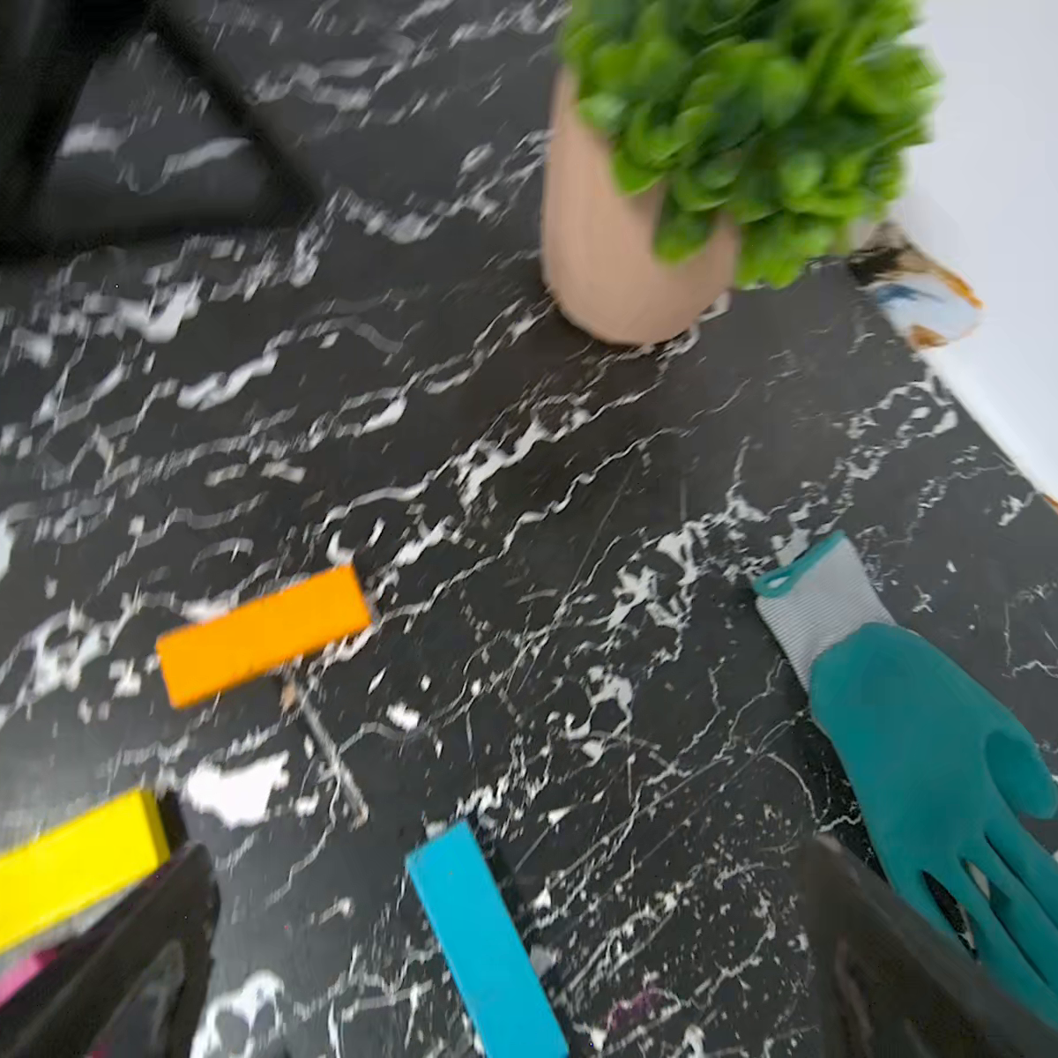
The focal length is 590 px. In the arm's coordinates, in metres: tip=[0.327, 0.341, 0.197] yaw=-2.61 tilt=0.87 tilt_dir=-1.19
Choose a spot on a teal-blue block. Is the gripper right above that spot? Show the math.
Teal-blue block: pixel (475, 931)
Spot straight below the gripper: (442, 825)
Gap right in the picture ≈ 0.015 m
Gap up in the picture ≈ -0.036 m
Picture right, in the arm's axes = (cos(yaw), sin(yaw)) = (cos(-2.61), sin(-2.61)) = (-0.862, -0.507)
Picture up, in the arm's axes = (-sin(yaw), cos(yaw)) = (0.507, -0.862)
Move = gap right × picture right + gap up × picture up = 0.015 × (-0.862, -0.507) + (-0.036) × (0.507, -0.862) = (-0.031, 0.023) m
Goal = tip + move = (0.327, 0.341) + (-0.031, 0.023) = (0.296, 0.364) m
Distance to move = √((-0.031)² + 0.023²) = 0.039 m
Lined up (within 0.02 m)? 0.039 ≥ 0.02, so no
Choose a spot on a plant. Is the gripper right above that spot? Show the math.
Plant: pixel (763, 104)
Spot straight below the gripper: (442, 825)
Gap right in the picture ≈ 0.087 m
Gap up in the picture ≈ 0.218 m
Picture right, in the arm's axes = (cos(yaw), sin(yaw)) = (cos(-2.61), sin(-2.61)) = (-0.862, -0.507)
Picture up, in the arm's axes = (-sin(yaw), cos(yaw)) = (0.507, -0.862)
Move = gap right × picture right + gap up × picture up = 0.087 × (-0.862, -0.507) + 0.218 × (0.507, -0.862) = (0.036, -0.232) m
Goal = tip + move = (0.327, 0.341) + (0.036, -0.232) = (0.363, 0.109) m
Distance to move = √(0.036² + (-0.232)²) = 0.235 m
Lined up (within 0.02 m)? 0.235 ≥ 0.02, so no
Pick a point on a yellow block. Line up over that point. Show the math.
Yellow block: pixel (46, 879)
Spot straight below the gripper: (442, 825)
Gap right in the picture ≈ -0.148 m
Gap up in the picture ≈ -0.017 m
Picture right, in the arm's axes = (cos(yaw), sin(yaw)) = (cos(-2.61), sin(-2.61)) = (-0.862, -0.507)
Picture up, in the arm's axes = (-sin(yaw), cos(yaw)) = (0.507, -0.862)
Move = gap right × picture right + gap up × picture up = -0.148 × (-0.862, -0.507) + (-0.017) × (0.507, -0.862) = (0.119, 0.090) m
Goal = tip + move = (0.327, 0.341) + (0.119, 0.090) = (0.446, 0.431) m
Distance to move = √(0.119² + 0.090²) = 0.149 m
Lined up to begin with (within 0.02 m)? 0.149 ≥ 0.02, so no
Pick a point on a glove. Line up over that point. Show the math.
Glove: pixel (945, 765)
Spot straight below the gripper: (442, 825)
Gap right in the picture ≈ 0.242 m
Gap up in the picture ≈ 0.027 m
Picture right, in the arm's axes = (cos(yaw), sin(yaw)) = (cos(-2.61), sin(-2.61)) = (-0.862, -0.507)
Picture up, in the arm's axes = (-sin(yaw), cos(yaw)) = (0.507, -0.862)
Move = gap right × picture right + gap up × picture up = 0.242 × (-0.862, -0.507) + 0.027 × (0.507, -0.862) = (-0.195, -0.146) m
Goal = tip + move = (0.327, 0.341) + (-0.195, -0.146) = (0.132, 0.195) m
Distance to move = √((-0.195)² + (-0.146)²) = 0.244 m
Lined up to begin with (within 0.02 m)? 0.244 ≥ 0.02, so no
